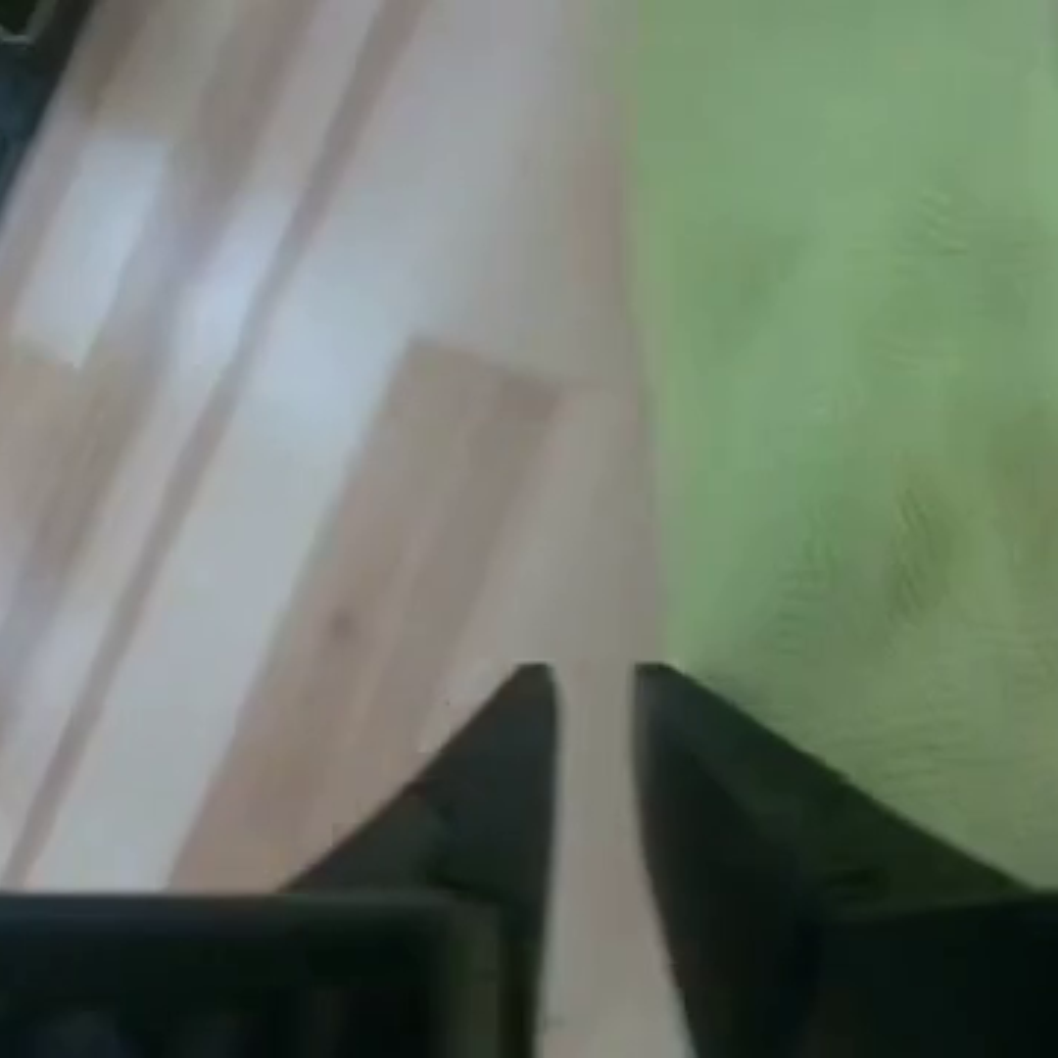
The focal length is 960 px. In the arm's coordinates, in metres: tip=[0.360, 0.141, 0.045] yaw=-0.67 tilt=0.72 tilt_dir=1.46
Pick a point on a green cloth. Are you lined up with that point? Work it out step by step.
Green cloth: at (938, 283)
Where the gripper would land if it went straight down: (705, 718)
Offset right in the picture ≈ 0.041 m
Offset up in the picture ≈ 0.058 m
Picture right, in the arm's axes = (cos(yaw), sin(yaw)) = (cos(-0.67), sin(-0.67)) = (0.784, -0.621)
Picture up, in the arm's axes = (-sin(yaw), cos(yaw)) = (0.621, 0.784)
Move = offset right × picture right + offset up × picture up = 0.041 × (0.784, -0.621) + 0.058 × (0.621, 0.784) = (0.068, 0.020) m
New position = tip + move = (0.360, 0.141) + (0.068, 0.020) = (0.428, 0.161) m
Length of the move = √(0.068² + 0.020²) = 0.071 m
Lined up (within 0.02 m)? 0.071 ≥ 0.02, so no
